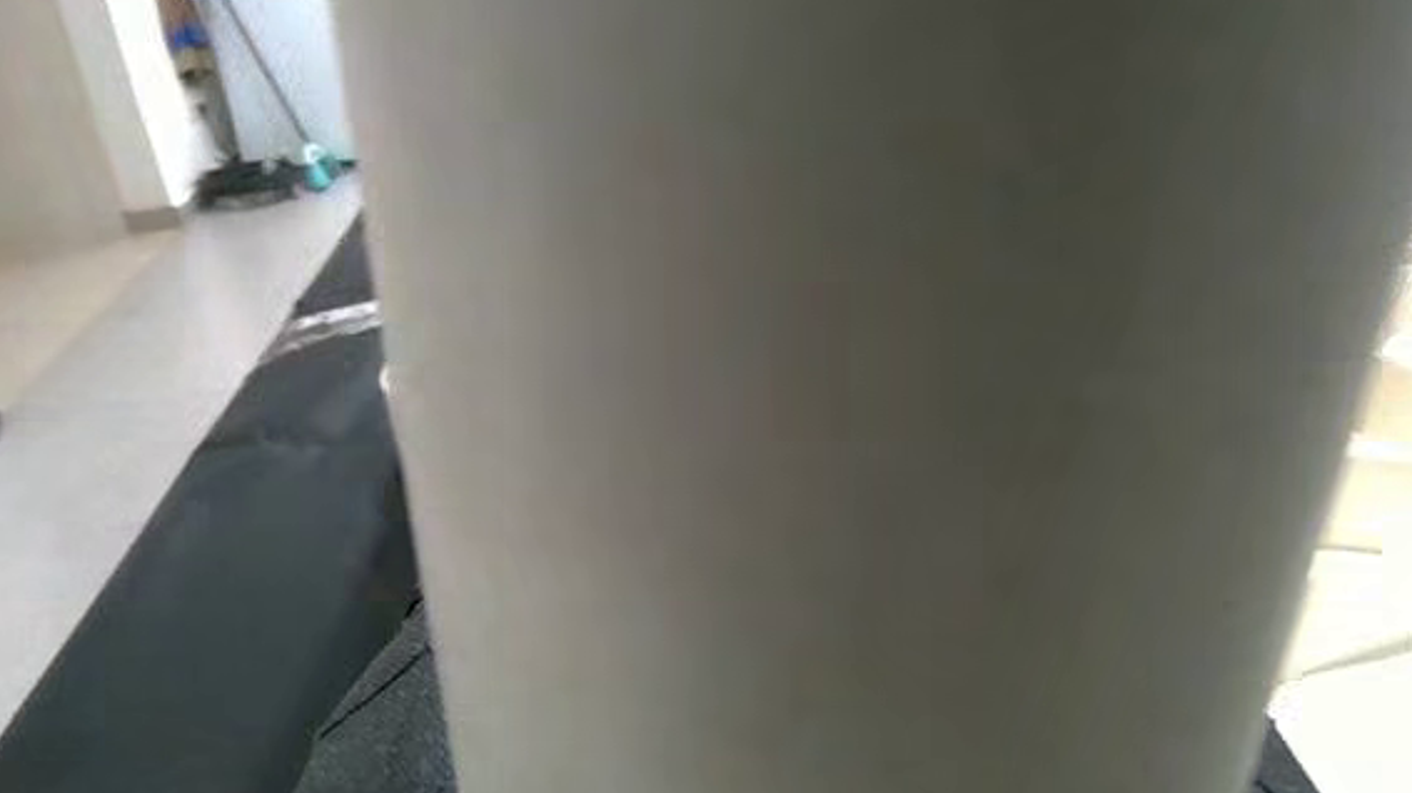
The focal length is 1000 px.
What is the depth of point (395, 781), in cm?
6.5
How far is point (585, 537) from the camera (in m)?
0.049
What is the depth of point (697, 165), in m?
0.041
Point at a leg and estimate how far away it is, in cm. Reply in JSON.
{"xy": [839, 352], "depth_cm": 4.3}
